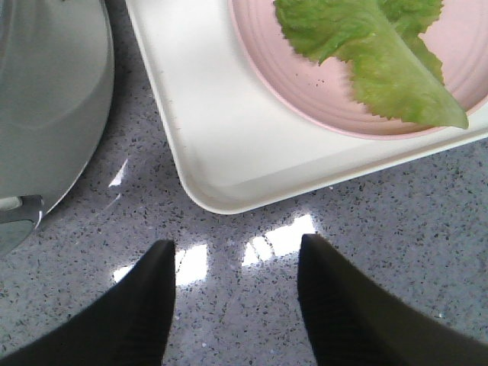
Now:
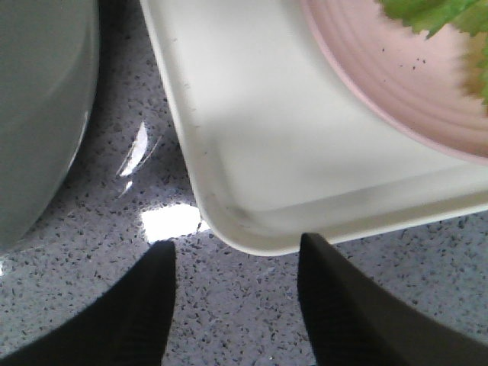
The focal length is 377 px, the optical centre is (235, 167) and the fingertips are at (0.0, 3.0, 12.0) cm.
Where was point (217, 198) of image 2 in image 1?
[194, 178]
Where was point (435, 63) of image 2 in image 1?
[329, 82]
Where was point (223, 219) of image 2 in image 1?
[198, 192]
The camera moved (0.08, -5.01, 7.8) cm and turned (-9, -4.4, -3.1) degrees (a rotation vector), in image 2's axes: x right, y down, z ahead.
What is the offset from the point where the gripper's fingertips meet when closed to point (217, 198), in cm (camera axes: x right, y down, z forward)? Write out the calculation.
Same point in image 1: (194, 178)
Lens distortion: small
Without the rotation = (194, 178) rotated by (9, 4.4, 3.1) degrees = (224, 117)
Shift in y = 117 - 198 = -81 px
Pixels from centre = 117 - 167 = -50 px
Depth = (focal length × move down - pixels from centre × move ahead) / shift = (377 × (-5.01) - (-50) × 7.8) / (-81) = (-1888.77 - (-390)) / (-81) = -1498.77 / (-81) = 18.5 cm
Right of the camera = (x - centre x) × depth / focal length = (217 - 235) × 18.5 / 377 = -0.9 cm
Down from the camera = (y - centre y) × depth / focal length = (198 - 167) × 18.5 / 377 = 1.5 cm
From the fingertips = (right, down, depth) - fingertips = (-0.9, 1.5, 18.5) - (0.0, 3.0, 12.0) = (-0.9, -1.5, 6.5) cm
Between the fingers? no
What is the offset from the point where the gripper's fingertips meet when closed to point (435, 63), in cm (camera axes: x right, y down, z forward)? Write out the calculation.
Same point in image 1: (329, 82)
Lens distortion: small
Without the rotation = (329, 82) rotated by (9, 4.4, 3.1) degrees = (373, 21)
Shift in x = 373 - 435 = -62 px
Pixels from centre = 373 - 235 = 138 px
Depth = (focal length × move right - pixels from centre × move ahead) / shift = (377 × 0.08 - 138 × 7.8) / (-62) = (30.16 - 1076.4) / (-62) = -1046.24 / (-62) = 16.9 cm
Right of the camera ≈ 8.8 cm
Down from the camera ≈ -4.6 cm
From the fingertips = (right, down, depth) - fingertips = (8.8, -4.6, 16.9) - (0.0, 3.0, 12.0) = (8.8, -7.6, 4.9) cm
Between the fingers? no
